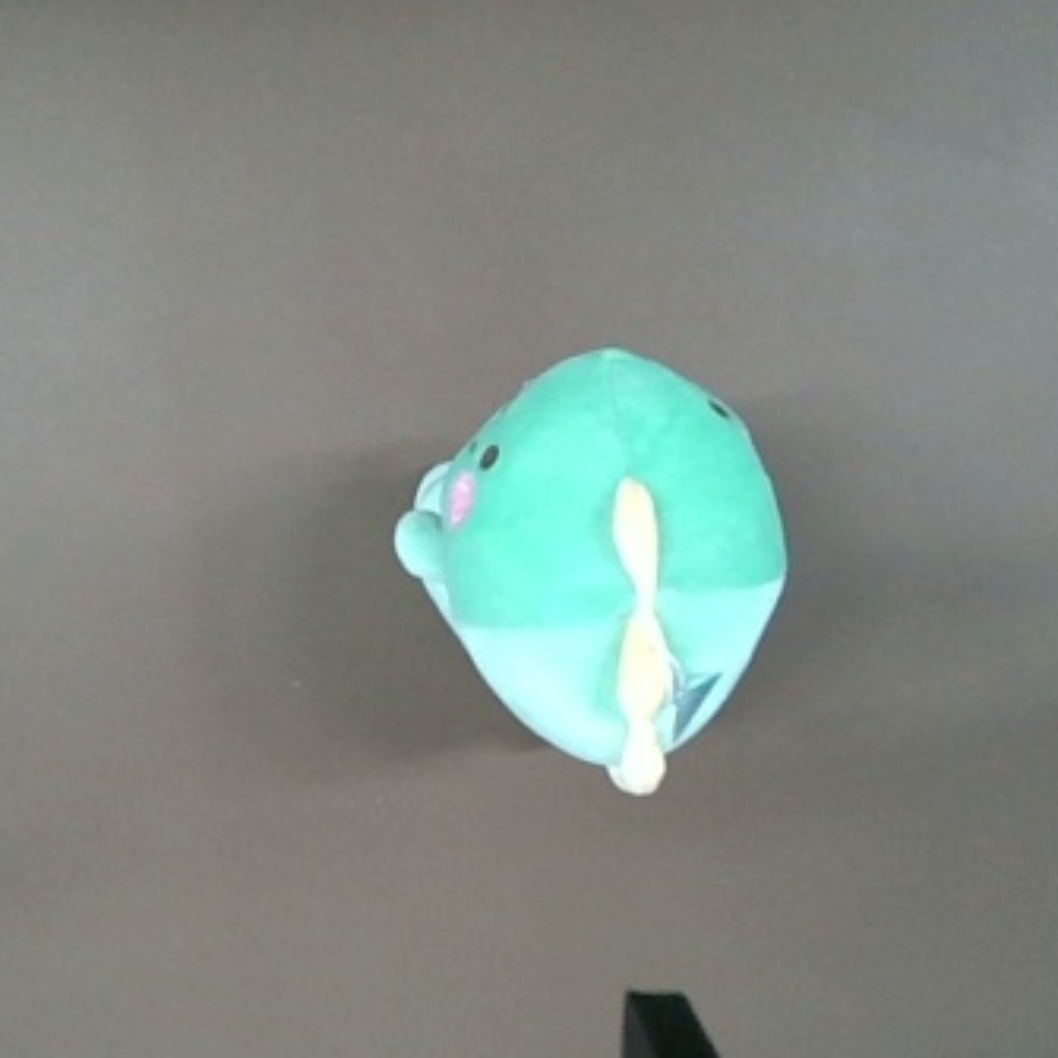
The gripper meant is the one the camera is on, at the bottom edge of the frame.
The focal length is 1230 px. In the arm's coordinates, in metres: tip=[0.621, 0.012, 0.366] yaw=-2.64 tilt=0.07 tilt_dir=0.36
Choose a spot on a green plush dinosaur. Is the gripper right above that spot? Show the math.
Green plush dinosaur: pixel (595, 547)
Where the gripper would land: (382, 624)
Offset right in the image ≈ 0.066 m
Offset up in the image ≈ 0.048 m
Image right, in the arm's axes = (cos(yaw), sin(yaw)) = (cos(-2.64), sin(-2.64)) = (-0.877, -0.481)
Image up, in the arm's axes = (-sin(yaw), cos(yaw)) = (0.481, -0.877)
Move = offset right × image right + offset up × image up = 0.066 × (-0.877, -0.481) + 0.048 × (0.481, -0.877) = (-0.035, -0.074) m
Target = tip + move = (0.621, 0.012) + (-0.035, -0.074) = (0.586, -0.062) m
Distance to move = √((-0.035)² + (-0.074)²) = 0.082 m
Lined up (within 0.02 m)? 0.082 ≥ 0.02, so no
